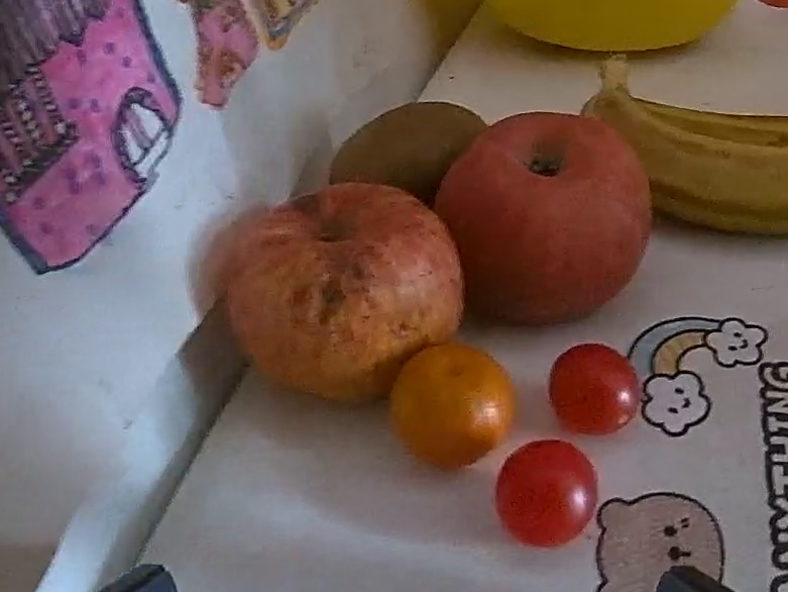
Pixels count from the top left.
Someone named the side of the kiwi at column 409, row 148 that the small red tomato at column 549, row 481 is on and got it wrong. Which side did they name, left or right?
=> left
From the camera's own point of view, is the small red tomato at column 549, row 481 toward its left or right?
=> right
In a copy of this image mirrored top-to-bottom, is the kiwi at column 409, row 148 to the left or right of the apple at column 543, row 207?
=> left
